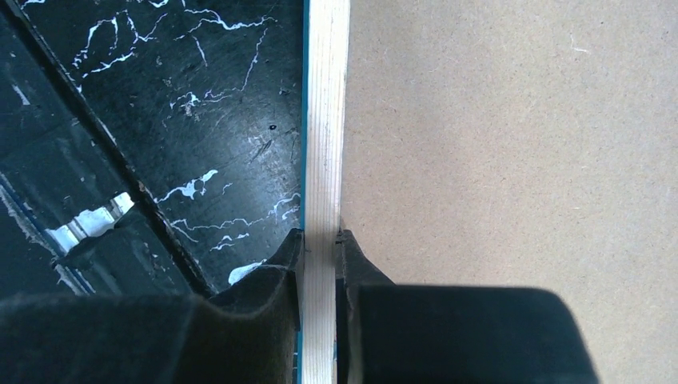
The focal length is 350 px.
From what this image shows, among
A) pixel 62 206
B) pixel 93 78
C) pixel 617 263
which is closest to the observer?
pixel 93 78

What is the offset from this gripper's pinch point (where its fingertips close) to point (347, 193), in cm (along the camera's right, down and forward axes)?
(1.2, -1.9, 5.7)

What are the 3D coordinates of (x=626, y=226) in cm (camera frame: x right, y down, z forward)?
(19.1, 2.0, 22.9)

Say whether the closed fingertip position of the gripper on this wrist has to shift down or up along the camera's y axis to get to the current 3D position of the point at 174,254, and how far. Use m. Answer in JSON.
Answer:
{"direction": "down", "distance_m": 0.021}

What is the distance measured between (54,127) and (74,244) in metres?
0.074

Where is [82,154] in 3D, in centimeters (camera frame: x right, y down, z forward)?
(-15.5, -2.4, 20.6)

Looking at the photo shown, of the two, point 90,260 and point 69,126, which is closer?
point 69,126

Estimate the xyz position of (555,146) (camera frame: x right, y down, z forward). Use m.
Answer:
(0.133, -0.030, 0.211)

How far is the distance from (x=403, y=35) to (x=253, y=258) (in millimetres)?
162

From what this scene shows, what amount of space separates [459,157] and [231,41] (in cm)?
14.5

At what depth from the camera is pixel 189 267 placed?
23.0 centimetres

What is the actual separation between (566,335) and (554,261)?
9.33 inches

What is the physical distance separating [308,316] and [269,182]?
94 mm

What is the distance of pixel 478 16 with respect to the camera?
0.615ft

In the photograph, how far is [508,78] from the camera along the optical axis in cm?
19.7

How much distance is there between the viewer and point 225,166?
209 millimetres

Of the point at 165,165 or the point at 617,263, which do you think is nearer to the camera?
the point at 165,165

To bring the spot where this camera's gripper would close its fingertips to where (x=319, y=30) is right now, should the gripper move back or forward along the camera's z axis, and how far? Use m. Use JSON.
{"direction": "back", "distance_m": 0.032}

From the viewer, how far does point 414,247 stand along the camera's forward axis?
0.217 metres

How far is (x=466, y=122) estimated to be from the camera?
201 millimetres

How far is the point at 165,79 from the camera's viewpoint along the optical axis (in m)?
0.194

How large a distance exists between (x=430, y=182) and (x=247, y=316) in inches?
6.91

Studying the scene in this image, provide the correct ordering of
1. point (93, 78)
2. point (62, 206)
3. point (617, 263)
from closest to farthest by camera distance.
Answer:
point (93, 78) < point (62, 206) < point (617, 263)

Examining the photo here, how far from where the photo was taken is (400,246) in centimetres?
21.7

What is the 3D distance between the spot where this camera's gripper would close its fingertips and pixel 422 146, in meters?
0.090

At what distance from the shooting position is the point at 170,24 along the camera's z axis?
186 millimetres
